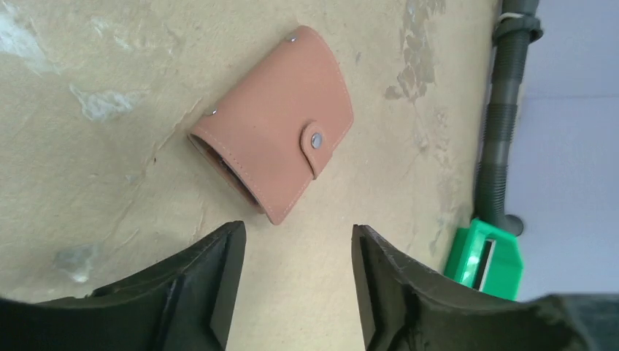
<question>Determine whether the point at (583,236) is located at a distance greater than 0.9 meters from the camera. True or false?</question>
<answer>False</answer>
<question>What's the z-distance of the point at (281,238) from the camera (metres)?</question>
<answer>0.225 meters</answer>
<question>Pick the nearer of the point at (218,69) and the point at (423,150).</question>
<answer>The point at (218,69)</answer>
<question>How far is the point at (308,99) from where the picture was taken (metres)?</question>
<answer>0.197 meters</answer>
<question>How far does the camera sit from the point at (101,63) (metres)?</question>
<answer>0.133 meters</answer>
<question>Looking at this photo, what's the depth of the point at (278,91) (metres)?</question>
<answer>0.181 meters</answer>
